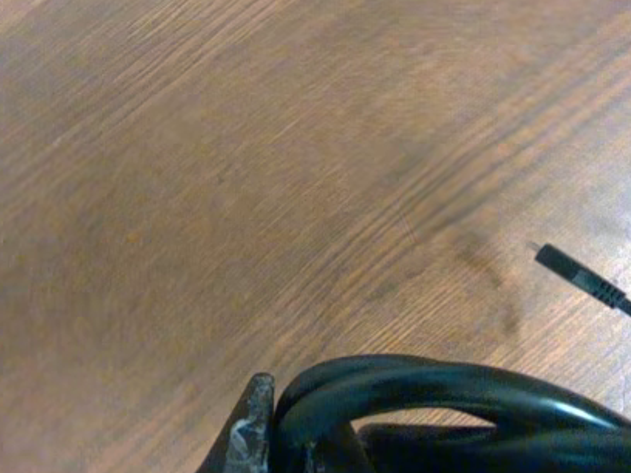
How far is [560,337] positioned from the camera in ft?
0.842

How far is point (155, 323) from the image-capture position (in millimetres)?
267

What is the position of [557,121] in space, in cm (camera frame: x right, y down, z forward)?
(13.2, -6.3, 27.6)

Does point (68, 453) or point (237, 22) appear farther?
point (237, 22)

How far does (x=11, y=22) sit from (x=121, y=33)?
7.3cm

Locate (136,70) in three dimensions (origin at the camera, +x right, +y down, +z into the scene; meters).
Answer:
(-0.107, -0.099, 0.293)

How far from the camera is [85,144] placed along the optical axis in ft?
0.941

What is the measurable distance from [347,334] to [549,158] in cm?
14.4

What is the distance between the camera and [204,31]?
0.296m

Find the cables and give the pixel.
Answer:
[426,376]

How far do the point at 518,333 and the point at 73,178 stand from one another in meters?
0.257

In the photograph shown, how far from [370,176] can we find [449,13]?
0.110m

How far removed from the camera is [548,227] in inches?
10.48

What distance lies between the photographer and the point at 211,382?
26.0 centimetres

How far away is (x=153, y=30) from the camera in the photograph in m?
0.298

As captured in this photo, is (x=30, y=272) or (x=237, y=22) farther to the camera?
(x=237, y=22)

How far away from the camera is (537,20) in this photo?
28.7cm
